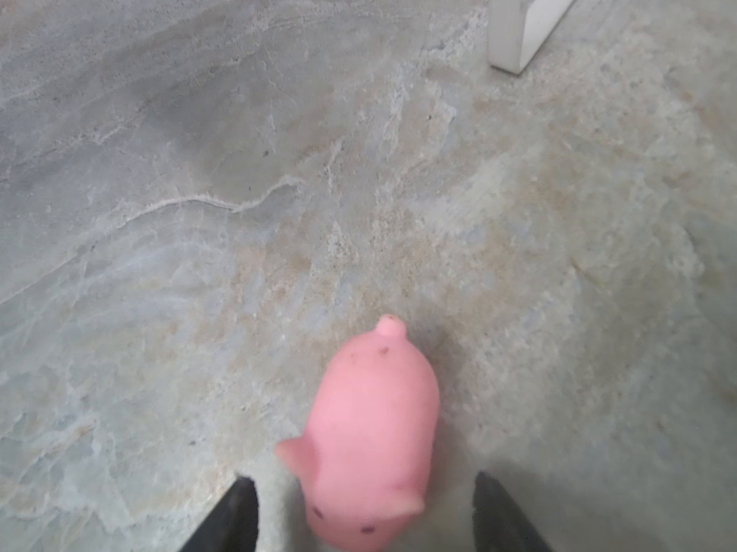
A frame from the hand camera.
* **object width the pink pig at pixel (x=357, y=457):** 0.030 meters
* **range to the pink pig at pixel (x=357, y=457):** 0.084 meters
